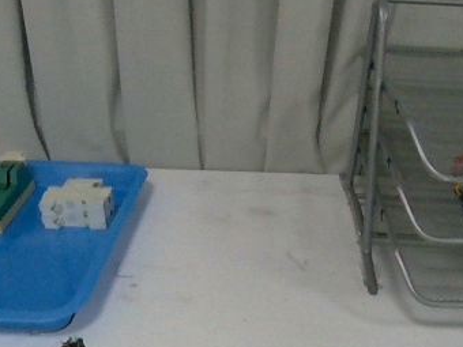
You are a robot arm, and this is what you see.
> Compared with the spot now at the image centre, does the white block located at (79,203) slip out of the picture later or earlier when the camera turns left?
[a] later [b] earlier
a
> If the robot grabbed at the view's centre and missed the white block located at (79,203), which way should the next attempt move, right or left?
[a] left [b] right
a
